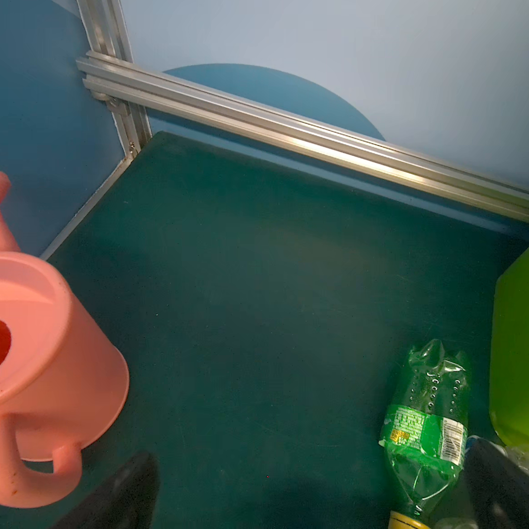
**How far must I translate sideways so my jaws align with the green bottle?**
Right by 10.0 cm

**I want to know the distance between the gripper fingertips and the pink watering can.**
Around 15.9 cm

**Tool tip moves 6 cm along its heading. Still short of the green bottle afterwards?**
Yes

